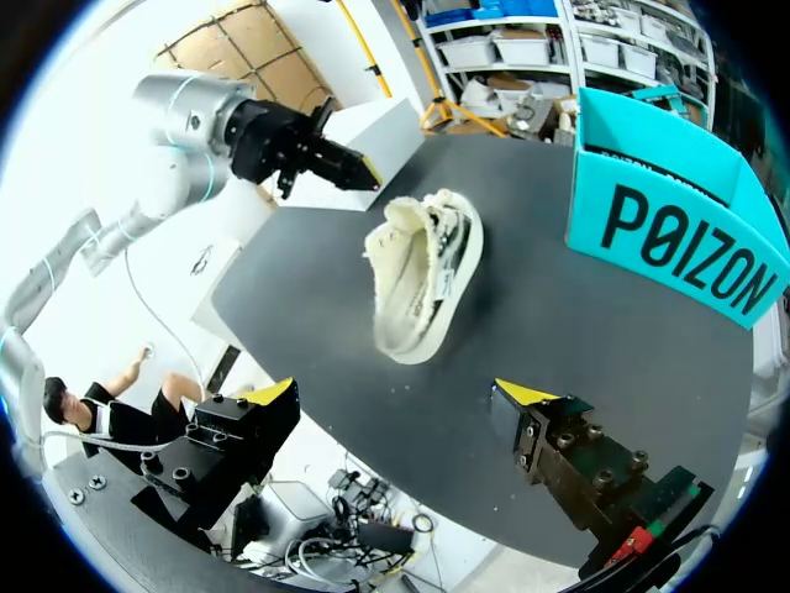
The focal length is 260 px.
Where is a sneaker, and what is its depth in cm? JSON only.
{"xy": [415, 272], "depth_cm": 33.0}
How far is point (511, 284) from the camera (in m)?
0.315
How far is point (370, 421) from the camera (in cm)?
28.9
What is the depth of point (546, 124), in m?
1.220
